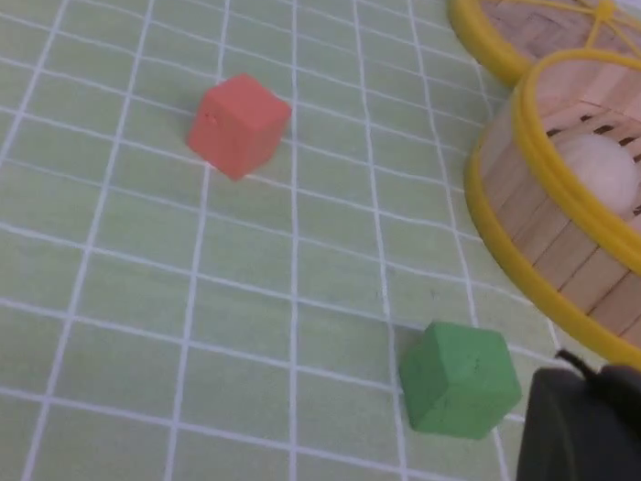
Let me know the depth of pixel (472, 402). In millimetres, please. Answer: Looks like 345 millimetres.
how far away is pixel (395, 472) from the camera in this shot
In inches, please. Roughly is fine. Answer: 13 inches, roughly.
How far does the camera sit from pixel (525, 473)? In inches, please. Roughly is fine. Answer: 5 inches from the camera.
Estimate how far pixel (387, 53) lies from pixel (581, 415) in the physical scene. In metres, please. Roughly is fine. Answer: It's about 0.50 metres.
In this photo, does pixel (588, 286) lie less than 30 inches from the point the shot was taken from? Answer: Yep.
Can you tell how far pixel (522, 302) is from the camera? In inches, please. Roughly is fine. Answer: That's 18 inches.
